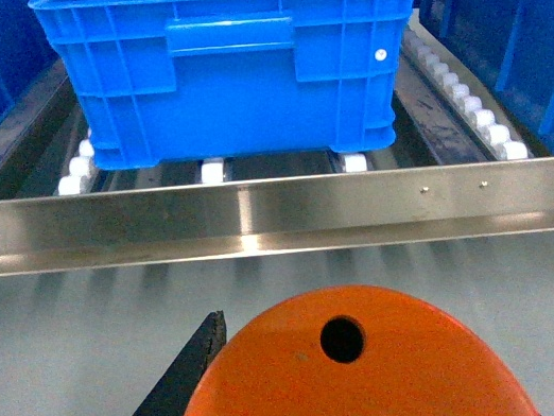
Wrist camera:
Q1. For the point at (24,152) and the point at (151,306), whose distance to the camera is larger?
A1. the point at (151,306)

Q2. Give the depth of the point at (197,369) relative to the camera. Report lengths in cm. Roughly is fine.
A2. around 8 cm

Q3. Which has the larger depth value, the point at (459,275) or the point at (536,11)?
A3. the point at (459,275)

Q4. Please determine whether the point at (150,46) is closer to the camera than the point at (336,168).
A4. yes

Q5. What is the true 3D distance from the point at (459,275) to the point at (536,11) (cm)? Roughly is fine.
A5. around 44 cm

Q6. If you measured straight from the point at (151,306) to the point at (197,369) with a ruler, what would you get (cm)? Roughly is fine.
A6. around 68 cm

